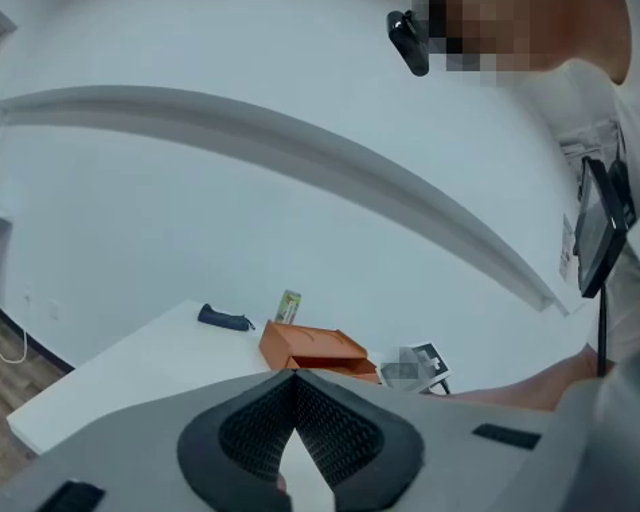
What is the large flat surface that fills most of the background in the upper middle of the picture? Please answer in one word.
Wall

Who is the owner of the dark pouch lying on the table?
The photo does not show who owns the dark pouch.

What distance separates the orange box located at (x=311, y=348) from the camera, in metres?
~0.444 m

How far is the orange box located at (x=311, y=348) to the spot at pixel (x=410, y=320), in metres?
~0.737 m

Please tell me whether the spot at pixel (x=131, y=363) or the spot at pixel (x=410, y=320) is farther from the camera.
The spot at pixel (x=410, y=320)

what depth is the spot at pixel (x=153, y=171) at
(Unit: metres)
~0.667 m

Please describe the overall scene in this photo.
The photo is a wide-angle, tilted view of a room with pale walls, with a dark, textured gripper at the bottom edge. Several items rest on a white surface beyond it, including an orange container and a dark, elongated pouch. A person whose face is pixelated is partly visible on the right, near a dark screen-like device.

